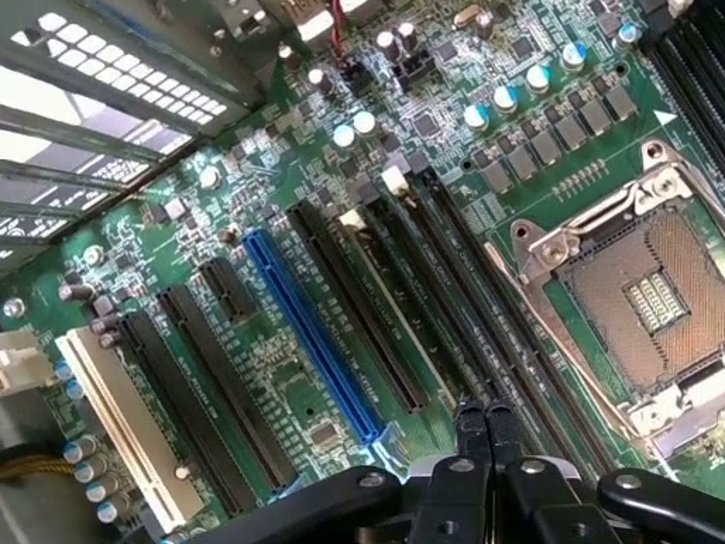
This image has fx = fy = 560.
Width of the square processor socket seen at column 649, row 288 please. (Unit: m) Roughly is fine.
~0.05 metres.
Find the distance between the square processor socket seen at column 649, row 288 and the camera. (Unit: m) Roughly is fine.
~0.20 metres.
